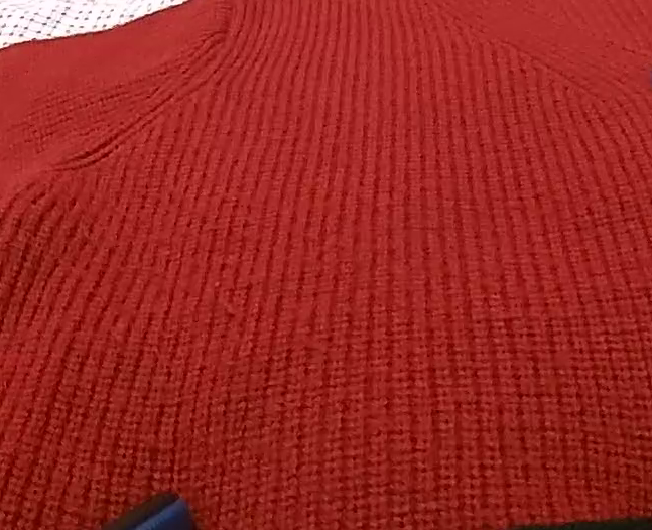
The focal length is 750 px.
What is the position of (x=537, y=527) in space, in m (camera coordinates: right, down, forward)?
(0.036, 0.045, 0.121)

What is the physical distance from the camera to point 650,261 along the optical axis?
17.2 cm

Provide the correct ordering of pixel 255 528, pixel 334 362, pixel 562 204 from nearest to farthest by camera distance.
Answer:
1. pixel 255 528
2. pixel 334 362
3. pixel 562 204

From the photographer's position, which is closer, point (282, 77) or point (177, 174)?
point (177, 174)

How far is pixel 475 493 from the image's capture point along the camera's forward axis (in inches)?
5.40

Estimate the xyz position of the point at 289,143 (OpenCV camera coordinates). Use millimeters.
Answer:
(-12, -38, 234)

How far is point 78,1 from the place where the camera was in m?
0.392

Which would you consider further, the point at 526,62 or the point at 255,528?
the point at 526,62

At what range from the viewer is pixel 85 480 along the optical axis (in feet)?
0.497

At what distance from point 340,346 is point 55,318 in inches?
2.92

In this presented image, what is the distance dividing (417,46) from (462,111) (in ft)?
0.172

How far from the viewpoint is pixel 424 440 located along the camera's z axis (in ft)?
0.484

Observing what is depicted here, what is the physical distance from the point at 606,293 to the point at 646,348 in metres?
0.018

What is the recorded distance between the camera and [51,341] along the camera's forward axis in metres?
0.178

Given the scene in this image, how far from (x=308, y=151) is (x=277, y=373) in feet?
0.287

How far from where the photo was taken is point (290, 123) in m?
0.243

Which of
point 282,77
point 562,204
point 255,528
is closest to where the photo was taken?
point 255,528

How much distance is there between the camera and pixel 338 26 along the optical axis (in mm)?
300

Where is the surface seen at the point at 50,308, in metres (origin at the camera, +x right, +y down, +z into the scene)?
(-0.071, 0.010, 0.187)

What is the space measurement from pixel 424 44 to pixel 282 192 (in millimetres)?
99

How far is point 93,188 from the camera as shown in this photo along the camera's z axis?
0.230 meters

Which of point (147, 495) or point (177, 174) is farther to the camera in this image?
point (177, 174)

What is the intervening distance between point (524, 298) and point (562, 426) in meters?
0.035
